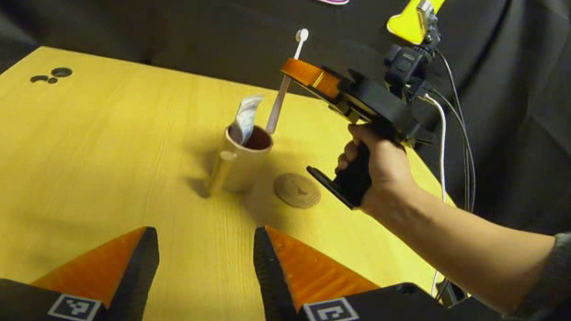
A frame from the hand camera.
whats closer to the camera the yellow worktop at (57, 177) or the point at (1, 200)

point at (1, 200)

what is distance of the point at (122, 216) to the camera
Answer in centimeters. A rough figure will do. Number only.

35

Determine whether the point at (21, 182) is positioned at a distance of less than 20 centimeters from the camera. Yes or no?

no

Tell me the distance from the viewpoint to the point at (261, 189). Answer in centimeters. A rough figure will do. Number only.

50

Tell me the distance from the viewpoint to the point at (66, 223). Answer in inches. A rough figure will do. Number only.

12

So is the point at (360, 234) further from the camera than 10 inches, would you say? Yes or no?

yes

